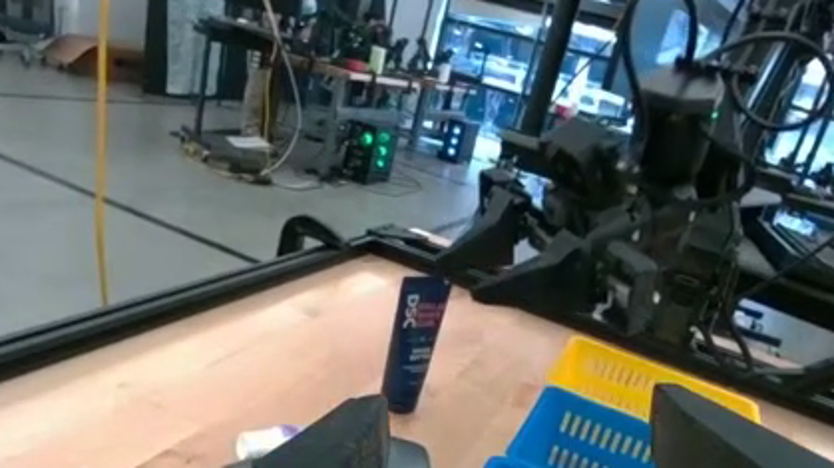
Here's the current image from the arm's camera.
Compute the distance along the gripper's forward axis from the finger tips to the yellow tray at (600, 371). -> 38.7cm
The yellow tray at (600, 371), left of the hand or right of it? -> Right
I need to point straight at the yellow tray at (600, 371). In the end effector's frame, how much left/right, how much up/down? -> 10.7cm to the right, 18.7cm down
